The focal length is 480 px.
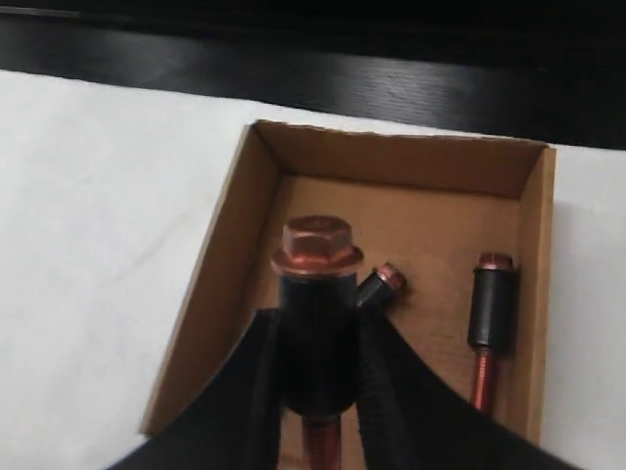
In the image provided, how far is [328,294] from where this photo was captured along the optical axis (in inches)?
3.95

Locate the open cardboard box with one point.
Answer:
[226, 295]

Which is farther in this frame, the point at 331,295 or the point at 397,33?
the point at 397,33

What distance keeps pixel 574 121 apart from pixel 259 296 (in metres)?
0.20

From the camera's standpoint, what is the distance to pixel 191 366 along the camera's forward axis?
0.23m

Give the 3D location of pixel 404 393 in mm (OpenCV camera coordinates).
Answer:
(16, 32, 86)

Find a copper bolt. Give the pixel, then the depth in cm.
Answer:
[315, 248], 10.1 cm

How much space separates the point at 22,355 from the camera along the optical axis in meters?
0.27

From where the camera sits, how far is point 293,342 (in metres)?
0.10

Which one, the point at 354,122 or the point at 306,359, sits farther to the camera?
the point at 354,122

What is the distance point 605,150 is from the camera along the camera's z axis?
25.6 cm

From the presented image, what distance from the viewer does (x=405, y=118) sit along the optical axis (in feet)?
0.96

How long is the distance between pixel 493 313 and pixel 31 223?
10.95 inches

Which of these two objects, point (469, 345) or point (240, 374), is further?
point (469, 345)

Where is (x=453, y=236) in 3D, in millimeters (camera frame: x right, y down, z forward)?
(72, 12, 253)

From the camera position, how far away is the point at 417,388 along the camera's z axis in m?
0.09

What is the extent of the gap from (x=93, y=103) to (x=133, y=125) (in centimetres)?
4.3

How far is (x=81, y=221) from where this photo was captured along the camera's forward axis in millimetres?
300

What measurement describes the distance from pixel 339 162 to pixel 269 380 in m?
0.18
